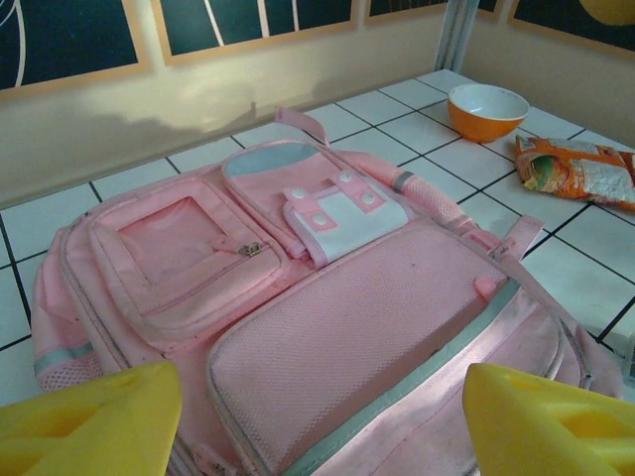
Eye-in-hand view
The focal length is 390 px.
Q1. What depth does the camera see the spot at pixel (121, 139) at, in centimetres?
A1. 51.9 centimetres

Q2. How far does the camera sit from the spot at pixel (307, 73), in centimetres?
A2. 64.8 centimetres

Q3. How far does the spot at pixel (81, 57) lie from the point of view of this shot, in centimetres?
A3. 44.4 centimetres

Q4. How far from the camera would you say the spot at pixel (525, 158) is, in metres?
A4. 0.526 metres

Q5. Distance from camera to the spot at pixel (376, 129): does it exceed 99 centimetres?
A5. Nope

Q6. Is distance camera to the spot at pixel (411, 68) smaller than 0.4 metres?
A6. Nope

